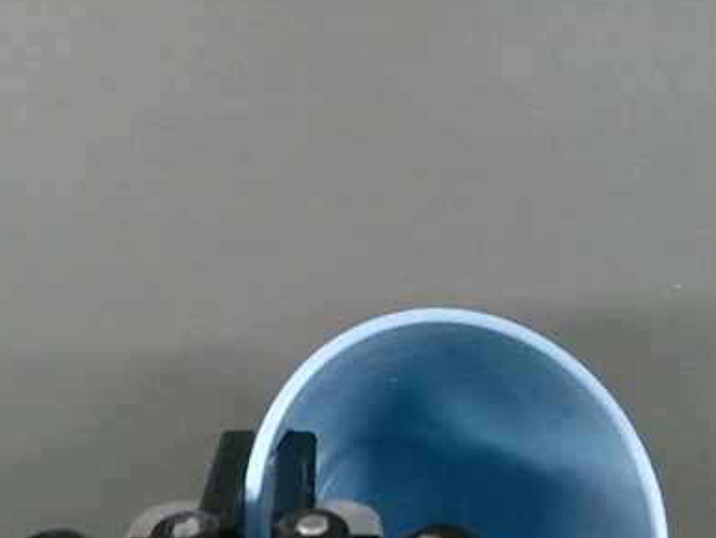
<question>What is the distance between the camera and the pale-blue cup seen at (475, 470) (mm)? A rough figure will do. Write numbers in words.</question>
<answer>One hundred ninety-eight millimetres.</answer>
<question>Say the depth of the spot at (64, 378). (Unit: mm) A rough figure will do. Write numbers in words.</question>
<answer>Two hundred fifty-seven millimetres.</answer>
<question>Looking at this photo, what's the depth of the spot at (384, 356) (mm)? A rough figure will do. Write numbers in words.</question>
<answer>One hundred seventy-two millimetres.</answer>
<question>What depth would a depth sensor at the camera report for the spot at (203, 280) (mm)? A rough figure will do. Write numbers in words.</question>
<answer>Two hundred fifty-eight millimetres.</answer>
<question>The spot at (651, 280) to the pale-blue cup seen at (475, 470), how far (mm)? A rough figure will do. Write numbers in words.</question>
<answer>One hundred twenty-one millimetres.</answer>
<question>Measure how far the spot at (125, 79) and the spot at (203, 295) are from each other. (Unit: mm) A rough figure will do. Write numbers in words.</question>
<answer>Eighty-two millimetres.</answer>
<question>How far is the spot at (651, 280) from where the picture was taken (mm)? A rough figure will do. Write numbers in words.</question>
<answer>Two hundred seventy-five millimetres.</answer>
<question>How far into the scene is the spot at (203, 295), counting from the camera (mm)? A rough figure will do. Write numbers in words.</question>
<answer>Two hundred fifty-nine millimetres.</answer>
